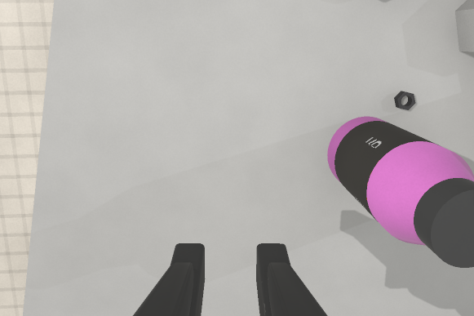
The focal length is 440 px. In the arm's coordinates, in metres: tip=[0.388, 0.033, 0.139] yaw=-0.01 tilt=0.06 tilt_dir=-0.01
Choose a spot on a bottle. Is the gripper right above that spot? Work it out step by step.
Bottle: at (420, 191)
Spot straight below the gripper: (217, 152)
Error right in the image ≈ 0.075 m
Error up in the image ≈ 0.009 m (measured parallel to the ground, though from here the point appears below the landing spot)
Image right, in the arm's axes = (cos(yaw), sin(yaw)) = (cos(-0.01), sin(-0.01)) = (1.000, -0.010)
Image up, in the arm's axes = (-sin(yaw), cos(yaw)) = (0.010, 1.000)
Move = error right * image right + error up * image up = 0.075 * (1.000, -0.010) + 0.009 * (0.010, 1.000) = (0.075, 0.008) m
Target = tip + move = (0.388, 0.033) + (0.075, 0.008) = (0.463, 0.041) m
Length of the move = sqrt(0.075^2 + 0.008^2) = 0.075 m
Lined up (within 0.02 m)? 0.075 >= 0.02, so no
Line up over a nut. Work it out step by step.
Nut: at (409, 103)
Spot straight below the gripper: (217, 152)
Error right in the image ≈ 0.110 m
Error up in the image ≈ 0.030 m
Image right, in the arm's axes = (cos(yaw), sin(yaw)) = (cos(-0.01), sin(-0.01)) = (1.000, -0.010)
Image up, in the arm's axes = (-sin(yaw), cos(yaw)) = (0.010, 1.000)
Move = error right * image right + error up * image up = 0.110 * (1.000, -0.010) + 0.030 * (0.010, 1.000) = (0.110, 0.029) m
Target = tip + move = (0.388, 0.033) + (0.110, 0.029) = (0.498, 0.062) m
Length of the move = sqrt(0.110^2 + 0.029^2) = 0.114 m
Lined up before the move (within 0.02 m)? 0.114 >= 0.02, so no
